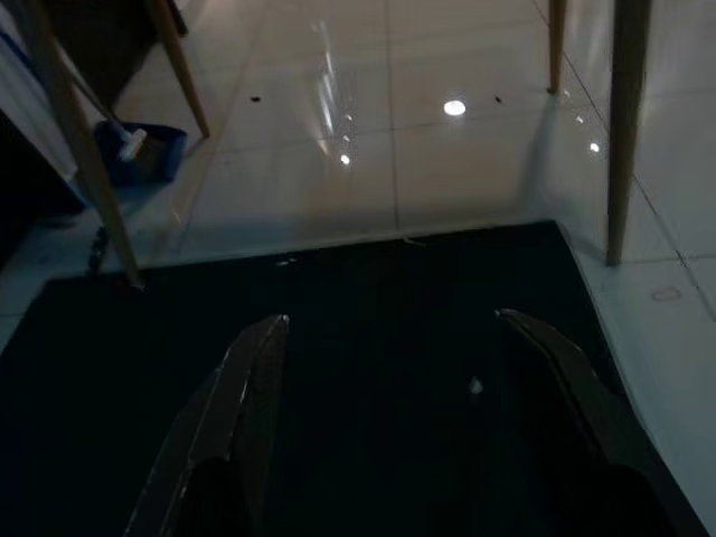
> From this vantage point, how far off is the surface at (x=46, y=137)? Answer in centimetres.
121.3 cm
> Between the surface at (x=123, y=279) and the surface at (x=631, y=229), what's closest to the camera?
The surface at (x=631, y=229)
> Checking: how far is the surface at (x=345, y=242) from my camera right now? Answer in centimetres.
106.6 cm
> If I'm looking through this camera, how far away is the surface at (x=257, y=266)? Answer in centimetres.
106.0 cm
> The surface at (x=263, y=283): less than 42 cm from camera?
No
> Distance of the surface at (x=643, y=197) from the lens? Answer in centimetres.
100.3 cm
